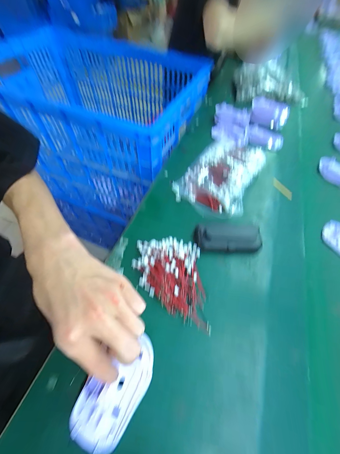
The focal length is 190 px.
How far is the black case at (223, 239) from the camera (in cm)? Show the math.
Edges: (192, 238), (261, 238)
True size ≈ 11.4 cm
Size in the image = 261 - 192 = 69 px
Depth = focal length · true size / size in the image = 190 · 11.4 / 69 = 31.4 cm
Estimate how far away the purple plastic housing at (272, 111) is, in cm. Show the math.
Edges: (251, 108), (287, 119)
True size ≈ 10.5 cm
Size in the image = √((287 - 251)² + (119 - 108)²) = 38 px
Depth = focal length · true size / size in the image = 190 · 10.5 / 38 = 52.5 cm
